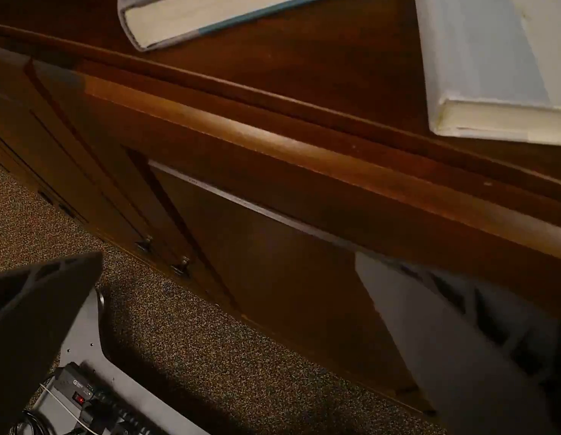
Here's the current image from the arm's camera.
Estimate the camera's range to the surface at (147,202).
13.1 in
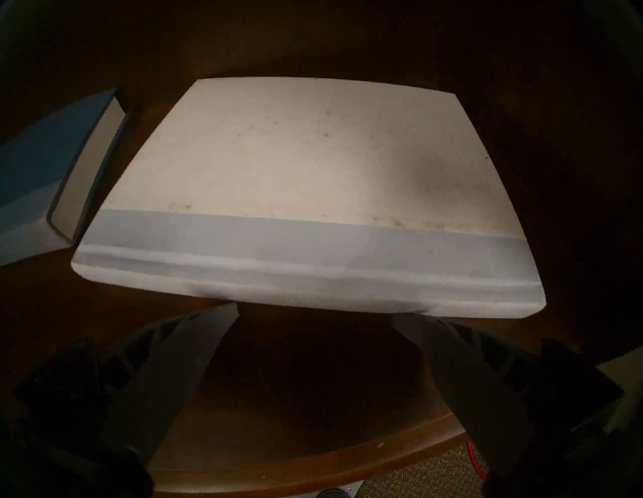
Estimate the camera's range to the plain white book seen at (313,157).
5.3 in
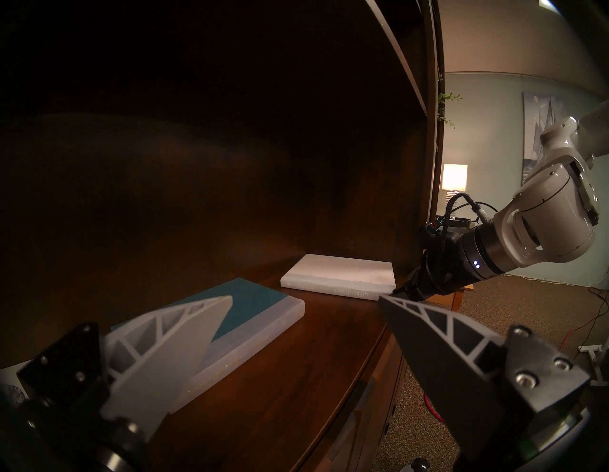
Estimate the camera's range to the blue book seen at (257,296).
15.4 in
